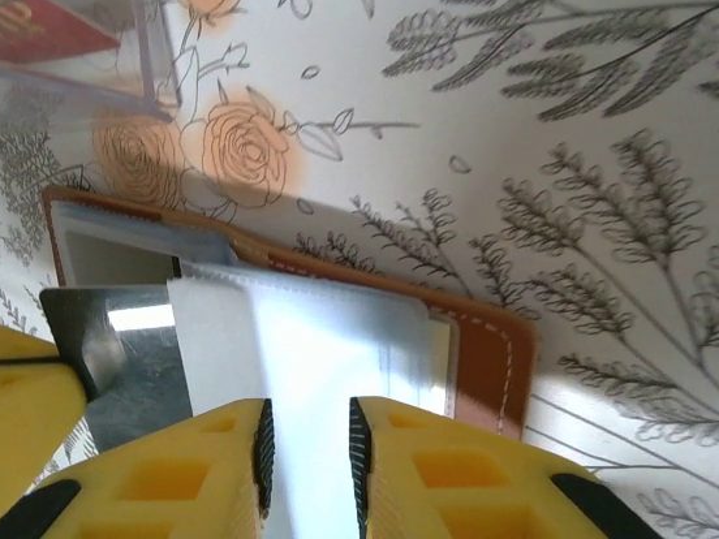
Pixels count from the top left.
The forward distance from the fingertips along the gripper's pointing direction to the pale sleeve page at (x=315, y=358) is 2 cm.
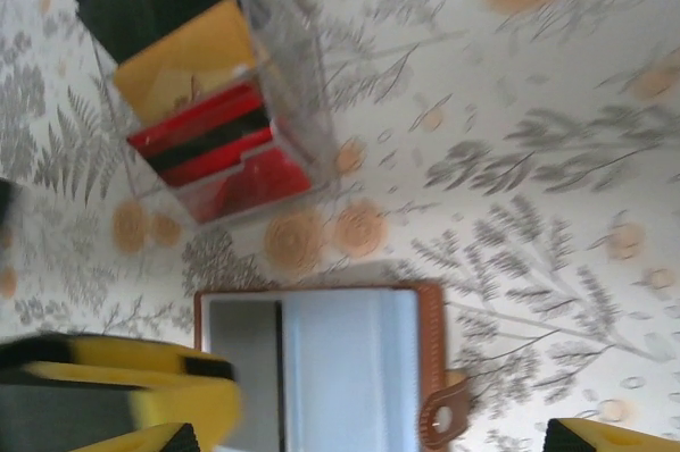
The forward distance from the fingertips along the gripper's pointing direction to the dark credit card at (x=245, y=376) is 13 cm.
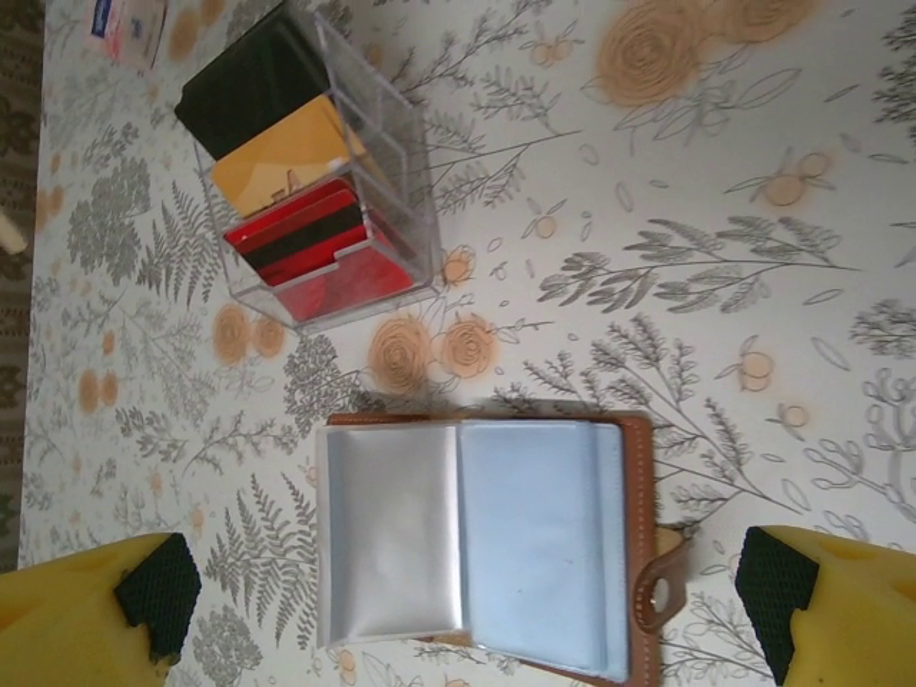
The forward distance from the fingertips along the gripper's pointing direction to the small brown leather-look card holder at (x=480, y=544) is 11 cm.
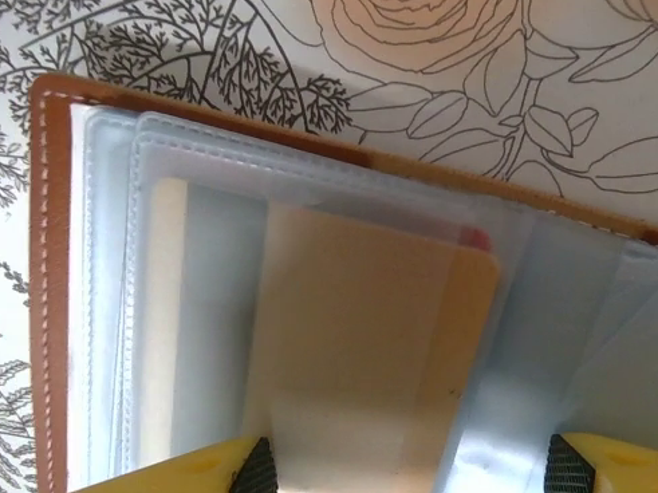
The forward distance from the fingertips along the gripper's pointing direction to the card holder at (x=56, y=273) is 2 cm.
